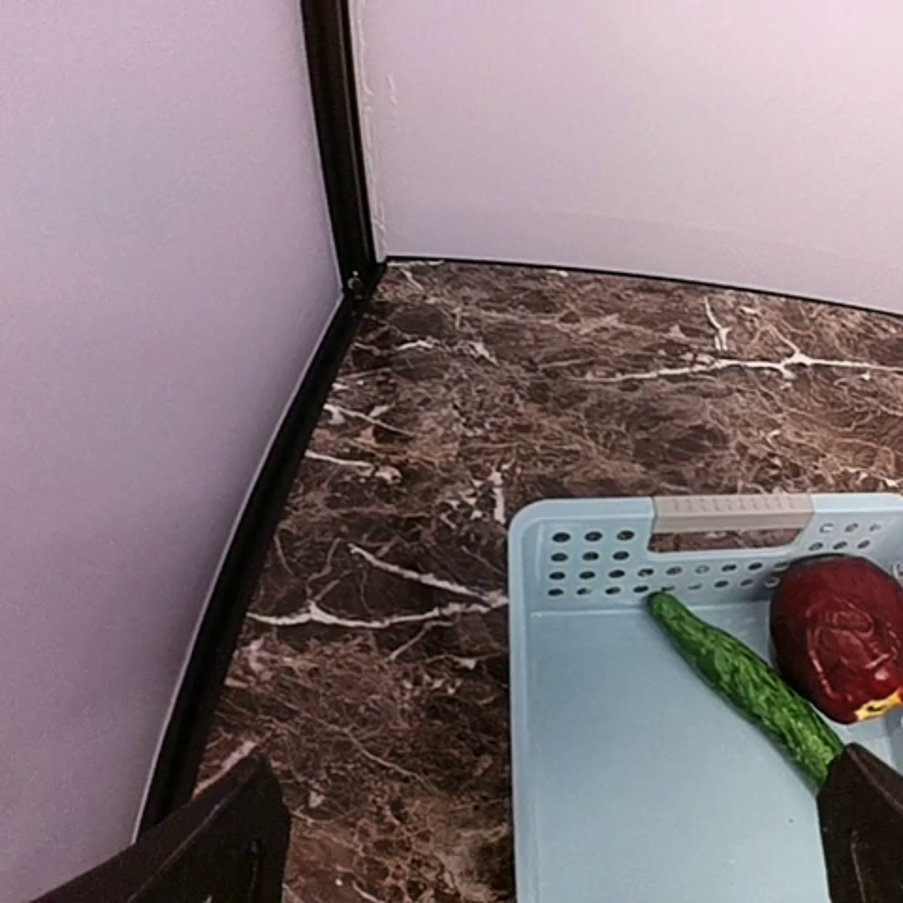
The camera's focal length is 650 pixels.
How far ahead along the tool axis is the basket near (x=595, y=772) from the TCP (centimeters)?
13.1 cm along the approach axis.
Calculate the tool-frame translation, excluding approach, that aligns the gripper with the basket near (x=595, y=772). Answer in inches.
It's 0.9 in to the right and 6.4 in down.
